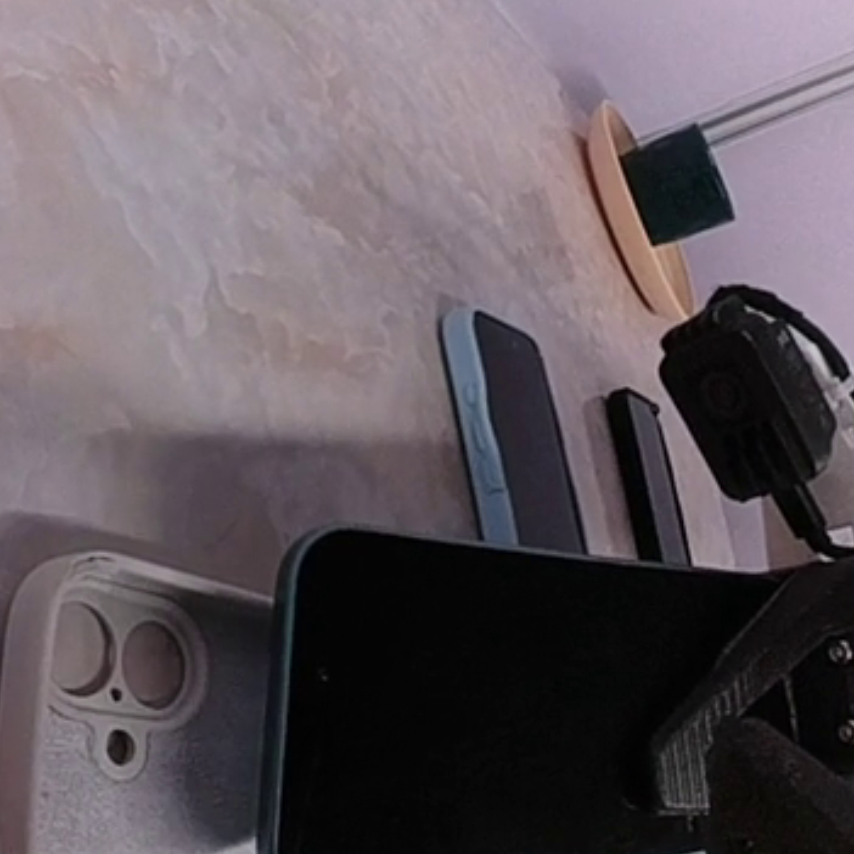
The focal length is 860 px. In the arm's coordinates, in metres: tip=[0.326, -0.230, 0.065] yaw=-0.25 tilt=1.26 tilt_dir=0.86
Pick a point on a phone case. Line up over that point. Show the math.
Phone case: at (127, 772)
Going straight down, the gripper lands at: (55, 792)
Error right in the image ≈ 0.015 m
Error up in the image ≈ 0.005 m
Image right, in the arm's axes = (cos(yaw), sin(yaw)) = (cos(-0.25), sin(-0.25)) = (0.969, -0.247)
Image up, in the arm's axes = (-sin(yaw), cos(yaw)) = (0.247, 0.969)
Move = error right · image right + error up · image up = 0.015 · (0.969, -0.247) + 0.005 · (0.247, 0.969) = (0.016, 0.001) m
Goal = tip + move = (0.326, -0.230) + (0.016, 0.001) = (0.342, -0.229) m
Length of the move = √(0.016² + 0.001²) = 0.016 m
Lined up before the move (within 0.02 m)? 0.016 < 0.02, so yes
